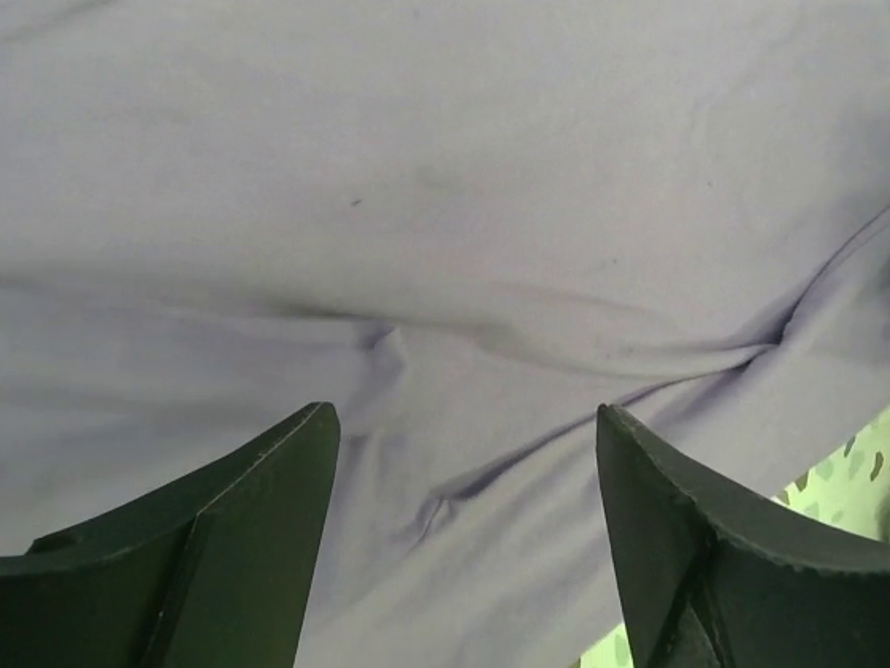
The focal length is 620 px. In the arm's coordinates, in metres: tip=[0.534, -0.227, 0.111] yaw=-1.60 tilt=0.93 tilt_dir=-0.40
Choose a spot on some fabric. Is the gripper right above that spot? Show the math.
Fabric: pixel (595, 165)
Going straight down, the gripper lands at: (361, 378)
Offset right in the image ≈ 0.108 m
Offset up in the image ≈ 0.093 m
Image right, in the arm's axes = (cos(yaw), sin(yaw)) = (cos(-1.60), sin(-1.60)) = (-0.029, -1.000)
Image up, in the arm's axes = (-sin(yaw), cos(yaw)) = (1.000, -0.029)
Move = offset right × image right + offset up × image up = 0.108 × (-0.029, -1.000) + 0.093 × (1.000, -0.029) = (0.090, -0.111) m
Goal = tip + move = (0.534, -0.227) + (0.090, -0.111) = (0.624, -0.338) m
Length of the move = √(0.090² + (-0.111)²) = 0.143 m
Lined up (within 0.02 m)? 0.143 ≥ 0.02, so no
